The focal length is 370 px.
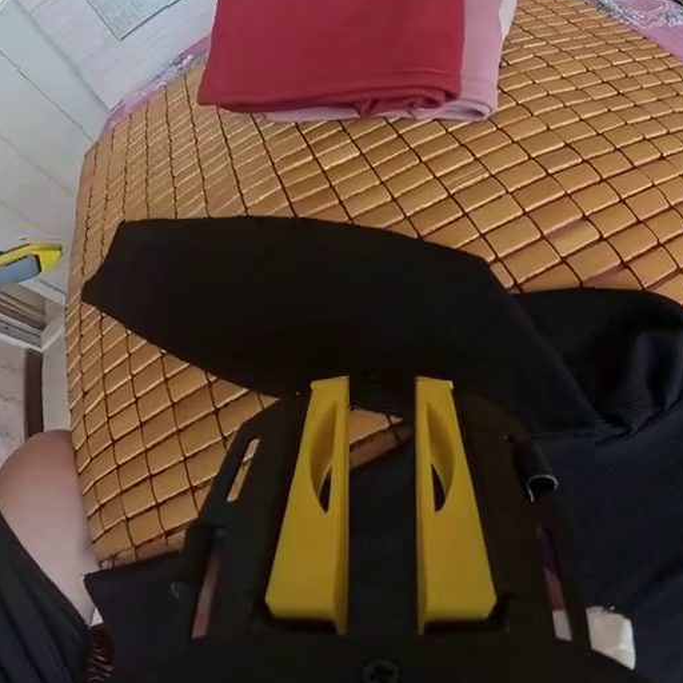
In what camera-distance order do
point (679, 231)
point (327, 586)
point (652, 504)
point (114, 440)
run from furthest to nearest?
point (114, 440) → point (679, 231) → point (652, 504) → point (327, 586)

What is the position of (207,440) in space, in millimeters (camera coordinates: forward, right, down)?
(259, -99, 70)

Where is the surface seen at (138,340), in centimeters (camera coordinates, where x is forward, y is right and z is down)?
(31.7, -18.5, -0.4)

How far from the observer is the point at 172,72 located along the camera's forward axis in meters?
0.536

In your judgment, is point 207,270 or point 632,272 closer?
point 632,272

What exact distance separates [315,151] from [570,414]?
299 millimetres

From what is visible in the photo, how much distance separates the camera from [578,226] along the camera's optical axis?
0.738 ft

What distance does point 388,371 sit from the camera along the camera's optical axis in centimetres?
22.8

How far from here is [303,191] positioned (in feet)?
1.019

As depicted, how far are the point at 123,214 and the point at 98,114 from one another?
0.605 meters

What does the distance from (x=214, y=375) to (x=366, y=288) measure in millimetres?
130

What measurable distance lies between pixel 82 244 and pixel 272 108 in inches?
11.95

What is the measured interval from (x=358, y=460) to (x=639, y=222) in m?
0.261

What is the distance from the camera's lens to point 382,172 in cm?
29.3

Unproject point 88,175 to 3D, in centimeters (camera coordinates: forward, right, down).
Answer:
(49.4, -40.0, -26.6)

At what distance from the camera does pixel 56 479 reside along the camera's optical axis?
0.287m

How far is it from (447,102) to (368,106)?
60 millimetres

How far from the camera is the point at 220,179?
1.171ft

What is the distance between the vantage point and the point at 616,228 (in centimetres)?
21.5

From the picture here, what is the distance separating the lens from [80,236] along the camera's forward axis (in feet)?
1.407

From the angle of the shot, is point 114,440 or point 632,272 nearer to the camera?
point 632,272

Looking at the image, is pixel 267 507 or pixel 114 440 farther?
pixel 114 440

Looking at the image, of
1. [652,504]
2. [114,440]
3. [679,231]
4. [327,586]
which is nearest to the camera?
[327,586]
